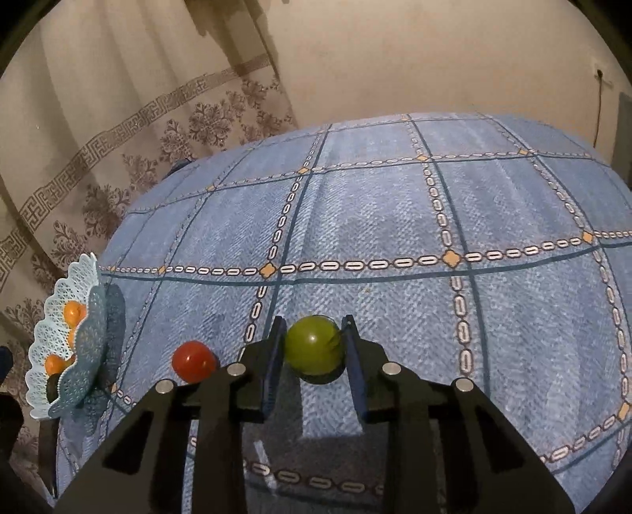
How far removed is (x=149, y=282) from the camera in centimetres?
20.8

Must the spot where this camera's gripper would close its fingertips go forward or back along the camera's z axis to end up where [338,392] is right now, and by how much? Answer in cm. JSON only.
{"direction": "back", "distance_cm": 1.9}

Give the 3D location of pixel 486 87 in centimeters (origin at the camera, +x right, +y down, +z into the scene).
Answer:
(64.3, -64.9, 55.8)

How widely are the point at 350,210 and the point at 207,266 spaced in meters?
0.129

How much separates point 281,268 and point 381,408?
0.126 meters

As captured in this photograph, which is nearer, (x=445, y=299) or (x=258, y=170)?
(x=445, y=299)

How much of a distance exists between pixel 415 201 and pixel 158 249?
0.872 feet

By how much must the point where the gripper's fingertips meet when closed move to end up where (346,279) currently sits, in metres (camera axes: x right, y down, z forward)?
(0.019, -0.025, 0.022)

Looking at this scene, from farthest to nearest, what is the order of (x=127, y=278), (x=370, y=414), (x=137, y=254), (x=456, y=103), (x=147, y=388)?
(x=456, y=103)
(x=137, y=254)
(x=127, y=278)
(x=147, y=388)
(x=370, y=414)

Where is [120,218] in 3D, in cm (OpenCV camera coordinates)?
(-38.4, -8.5, 36.3)

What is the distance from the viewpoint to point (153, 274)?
214 millimetres

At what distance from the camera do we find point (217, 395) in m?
0.062

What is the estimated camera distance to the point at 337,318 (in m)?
0.137

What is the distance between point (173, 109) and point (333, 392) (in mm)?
646

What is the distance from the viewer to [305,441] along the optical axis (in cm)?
9.7

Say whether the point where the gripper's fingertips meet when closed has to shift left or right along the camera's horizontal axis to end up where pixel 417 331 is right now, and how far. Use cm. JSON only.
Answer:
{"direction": "right", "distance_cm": 5.3}

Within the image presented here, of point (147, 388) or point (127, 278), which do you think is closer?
point (147, 388)

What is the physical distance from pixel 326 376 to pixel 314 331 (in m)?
0.032

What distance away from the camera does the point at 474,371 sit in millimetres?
92

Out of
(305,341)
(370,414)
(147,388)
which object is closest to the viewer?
(370,414)

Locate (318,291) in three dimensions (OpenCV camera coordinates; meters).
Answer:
(0.002, 0.019, 0.151)

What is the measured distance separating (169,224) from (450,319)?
30.6cm

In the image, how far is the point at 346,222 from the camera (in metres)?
0.182

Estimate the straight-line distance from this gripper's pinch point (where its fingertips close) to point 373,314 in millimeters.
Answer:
33

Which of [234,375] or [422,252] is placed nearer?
[234,375]

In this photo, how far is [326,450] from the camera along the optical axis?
0.299 feet

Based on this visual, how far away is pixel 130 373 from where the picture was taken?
14.4cm
